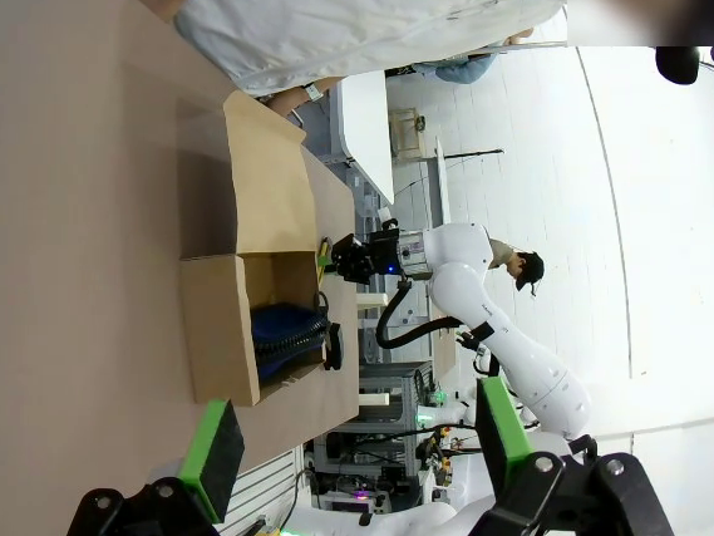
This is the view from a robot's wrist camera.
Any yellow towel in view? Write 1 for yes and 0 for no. 0
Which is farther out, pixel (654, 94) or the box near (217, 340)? Pixel (654, 94).
